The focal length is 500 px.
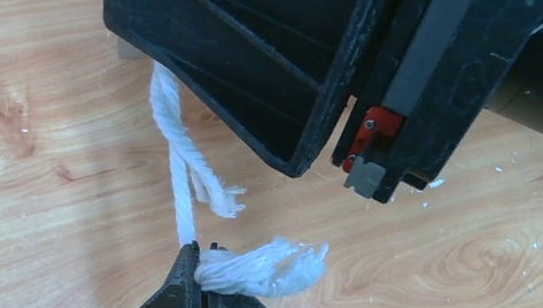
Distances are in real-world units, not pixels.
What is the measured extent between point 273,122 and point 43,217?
5.29 inches

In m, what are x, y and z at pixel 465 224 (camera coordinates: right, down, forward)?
(0.100, 0.038, 0.269)

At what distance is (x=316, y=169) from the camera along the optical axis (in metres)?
0.250

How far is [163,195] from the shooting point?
0.225m

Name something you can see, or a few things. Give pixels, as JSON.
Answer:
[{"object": "white cord", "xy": [179, 164]}]

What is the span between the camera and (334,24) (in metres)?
0.113

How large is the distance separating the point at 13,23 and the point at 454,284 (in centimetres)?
25.0

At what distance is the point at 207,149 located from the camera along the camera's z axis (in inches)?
9.27

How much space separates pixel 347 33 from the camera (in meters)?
0.099

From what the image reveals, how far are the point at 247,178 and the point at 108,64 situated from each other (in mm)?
84

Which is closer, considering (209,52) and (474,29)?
(474,29)

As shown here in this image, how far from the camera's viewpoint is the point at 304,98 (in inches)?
4.87

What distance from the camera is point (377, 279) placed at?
25.0 cm

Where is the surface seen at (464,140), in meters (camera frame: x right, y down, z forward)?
(0.101, -0.006, 0.278)

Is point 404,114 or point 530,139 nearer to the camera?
point 404,114

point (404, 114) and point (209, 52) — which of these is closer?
point (404, 114)

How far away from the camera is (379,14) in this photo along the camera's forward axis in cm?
9.8

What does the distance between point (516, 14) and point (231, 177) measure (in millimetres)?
167
